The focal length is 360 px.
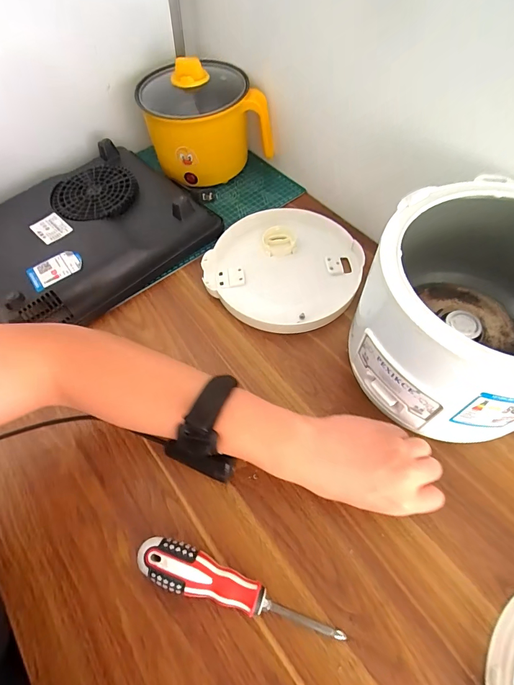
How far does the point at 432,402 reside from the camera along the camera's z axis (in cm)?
30.1

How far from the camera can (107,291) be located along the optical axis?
492 millimetres

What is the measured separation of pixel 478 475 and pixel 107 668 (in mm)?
389

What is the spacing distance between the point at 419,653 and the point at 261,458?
0.210 metres

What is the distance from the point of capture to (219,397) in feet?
0.997

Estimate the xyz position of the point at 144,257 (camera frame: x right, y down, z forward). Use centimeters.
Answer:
(-15.7, -11.9, 49.7)

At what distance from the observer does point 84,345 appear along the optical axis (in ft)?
1.015

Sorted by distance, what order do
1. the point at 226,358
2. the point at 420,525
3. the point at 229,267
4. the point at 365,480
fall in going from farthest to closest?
the point at 229,267 > the point at 226,358 > the point at 420,525 > the point at 365,480

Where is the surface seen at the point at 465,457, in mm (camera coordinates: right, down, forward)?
(223, 123, 379)

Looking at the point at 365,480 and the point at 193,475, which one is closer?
the point at 365,480

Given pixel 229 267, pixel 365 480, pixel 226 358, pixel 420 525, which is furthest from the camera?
pixel 229 267

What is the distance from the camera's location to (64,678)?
11.72 inches

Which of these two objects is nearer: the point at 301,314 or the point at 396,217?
the point at 396,217

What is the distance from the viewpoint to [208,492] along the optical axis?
36.8cm

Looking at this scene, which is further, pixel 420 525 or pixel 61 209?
pixel 61 209

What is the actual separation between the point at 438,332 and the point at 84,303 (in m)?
0.434

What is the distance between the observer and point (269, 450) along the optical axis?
0.989ft

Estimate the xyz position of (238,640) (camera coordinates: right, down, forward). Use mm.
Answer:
(-16, 257, 307)

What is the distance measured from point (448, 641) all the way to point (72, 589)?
335mm

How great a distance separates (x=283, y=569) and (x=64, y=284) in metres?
0.413

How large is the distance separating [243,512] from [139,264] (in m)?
0.347

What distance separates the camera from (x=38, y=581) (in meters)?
0.334

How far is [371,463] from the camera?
294 mm
